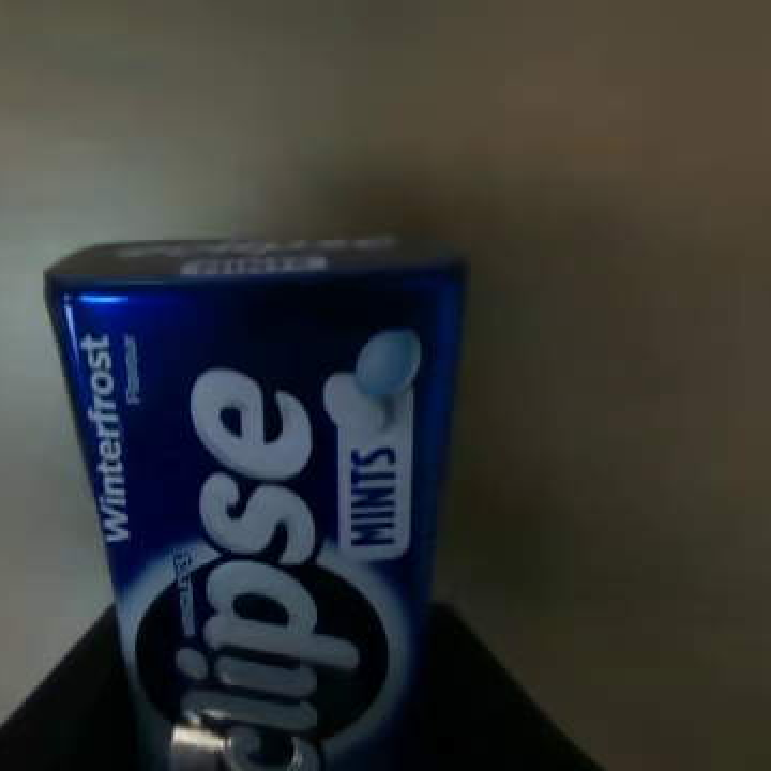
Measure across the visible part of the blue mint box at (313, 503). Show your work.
True size ≈ 3.5 cm
Opposite edges: (95, 503), (437, 503)
Apparent size = 437 − 95 = 342 px
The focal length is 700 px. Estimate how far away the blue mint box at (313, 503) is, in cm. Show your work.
Distance from the camera = focal length × true size ÷ apparent size = 700 × 3.5 ÷ 342 = 7.2 cm
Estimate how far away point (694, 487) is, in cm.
16.3
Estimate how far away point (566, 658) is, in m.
0.168
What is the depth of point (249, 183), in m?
0.155
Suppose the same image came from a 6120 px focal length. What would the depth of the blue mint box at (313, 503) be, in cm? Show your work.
Distance from the camera = focal length × true size ÷ apparent size = 6120 × 3.5 ÷ 342 = 62.6 cm
